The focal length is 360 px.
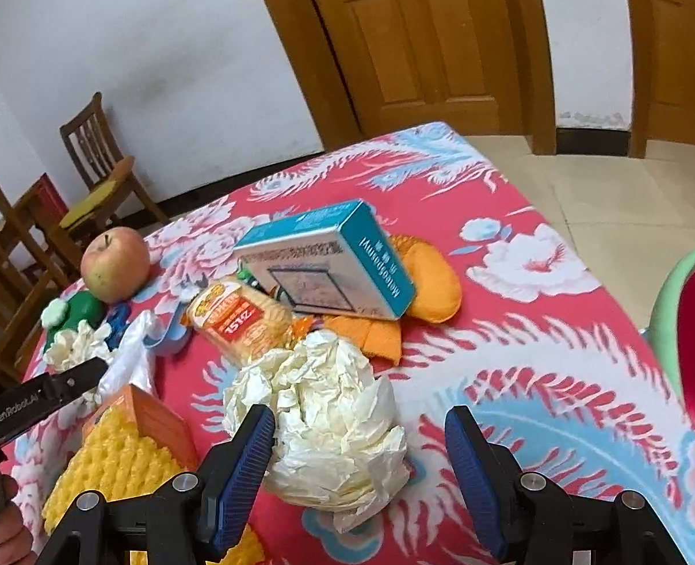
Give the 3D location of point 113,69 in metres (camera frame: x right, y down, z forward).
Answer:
(-1.171, -1.104, 1.254)

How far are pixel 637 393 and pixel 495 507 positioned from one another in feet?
0.316

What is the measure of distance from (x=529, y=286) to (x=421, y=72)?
1.545 metres

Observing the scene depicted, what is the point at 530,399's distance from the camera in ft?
0.405

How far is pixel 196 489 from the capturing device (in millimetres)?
67

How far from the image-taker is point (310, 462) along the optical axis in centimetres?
9.9

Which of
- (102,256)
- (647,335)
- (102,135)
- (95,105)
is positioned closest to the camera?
(647,335)

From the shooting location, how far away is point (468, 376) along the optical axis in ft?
0.462

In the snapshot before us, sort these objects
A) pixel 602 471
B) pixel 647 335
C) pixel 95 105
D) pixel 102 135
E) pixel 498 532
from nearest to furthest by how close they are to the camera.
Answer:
pixel 498 532, pixel 602 471, pixel 647 335, pixel 95 105, pixel 102 135

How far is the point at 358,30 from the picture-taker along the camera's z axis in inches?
50.93

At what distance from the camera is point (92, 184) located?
62.95 inches

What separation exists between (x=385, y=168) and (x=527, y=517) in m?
0.285

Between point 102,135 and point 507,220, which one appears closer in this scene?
point 507,220

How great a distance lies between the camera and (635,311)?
670 mm

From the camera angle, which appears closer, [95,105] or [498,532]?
[498,532]

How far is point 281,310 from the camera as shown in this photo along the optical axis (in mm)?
184

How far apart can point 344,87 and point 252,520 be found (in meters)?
1.720

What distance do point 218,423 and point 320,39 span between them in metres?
1.599

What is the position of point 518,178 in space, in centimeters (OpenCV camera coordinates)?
(62.4, -40.3, 117.8)

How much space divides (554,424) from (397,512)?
69 millimetres

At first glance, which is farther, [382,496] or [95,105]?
[95,105]

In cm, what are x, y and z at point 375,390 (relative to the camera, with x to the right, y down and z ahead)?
(0.9, 3.5, 11.1)

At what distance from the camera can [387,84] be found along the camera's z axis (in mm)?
1455
